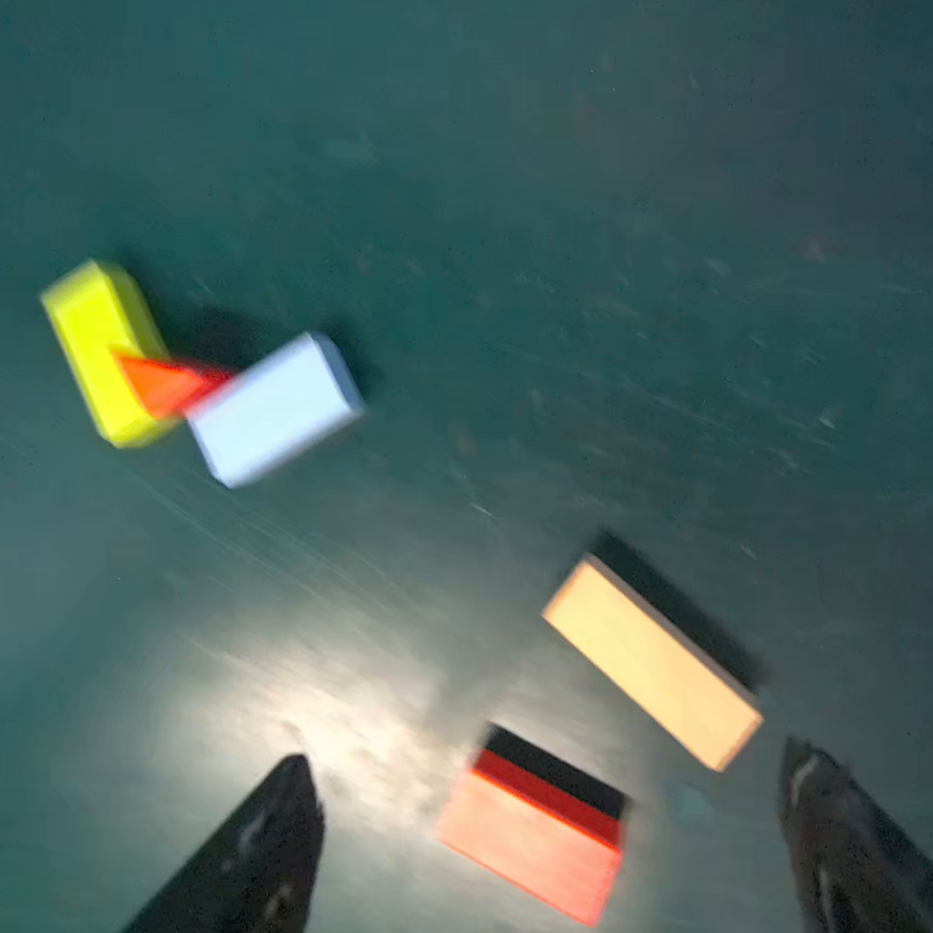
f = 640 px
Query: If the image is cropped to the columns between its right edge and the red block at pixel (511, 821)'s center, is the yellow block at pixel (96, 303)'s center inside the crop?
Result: no
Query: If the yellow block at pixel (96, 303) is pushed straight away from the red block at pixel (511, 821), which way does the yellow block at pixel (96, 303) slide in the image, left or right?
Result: left
